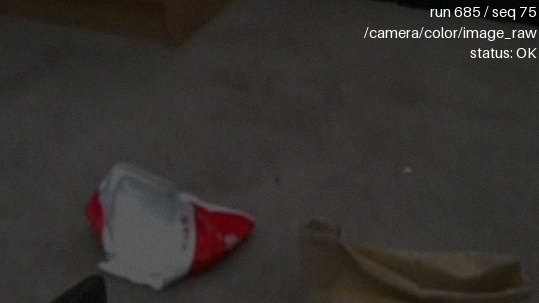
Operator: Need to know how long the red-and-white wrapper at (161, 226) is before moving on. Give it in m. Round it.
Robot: ~0.14 m
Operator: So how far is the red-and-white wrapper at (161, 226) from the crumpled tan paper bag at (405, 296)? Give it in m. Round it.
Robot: ~0.23 m
